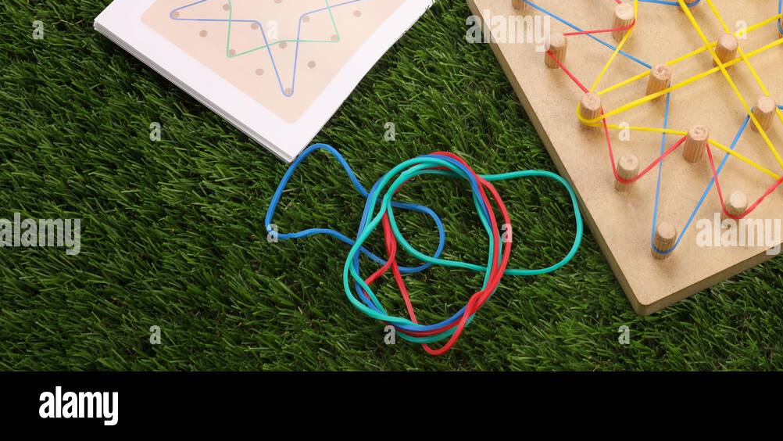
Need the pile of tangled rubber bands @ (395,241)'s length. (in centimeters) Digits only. 15.4
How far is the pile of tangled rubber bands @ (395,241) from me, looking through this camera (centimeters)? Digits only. 79.2
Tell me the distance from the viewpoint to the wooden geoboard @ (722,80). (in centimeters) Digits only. 81.4
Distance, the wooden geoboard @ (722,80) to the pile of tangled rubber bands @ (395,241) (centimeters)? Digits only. 18.5
